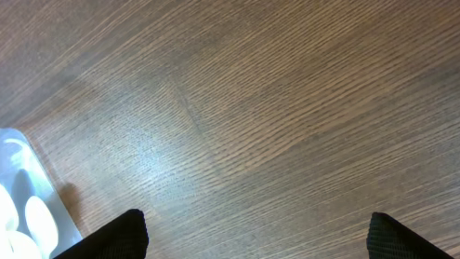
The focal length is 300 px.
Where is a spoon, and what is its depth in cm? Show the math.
Position in the image: (41, 223)
Edges: (29, 198), (53, 250)
Apparent span = √((53 − 29)² + (250 − 198)²) = 57 px
Actual span ≈ 5.4 cm
Depth = focal length × actual span / apparent span = 300 × 5.4 / 57 = 28.4 cm
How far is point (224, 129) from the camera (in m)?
0.245
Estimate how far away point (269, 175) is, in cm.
24.2
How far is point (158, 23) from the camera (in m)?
0.248
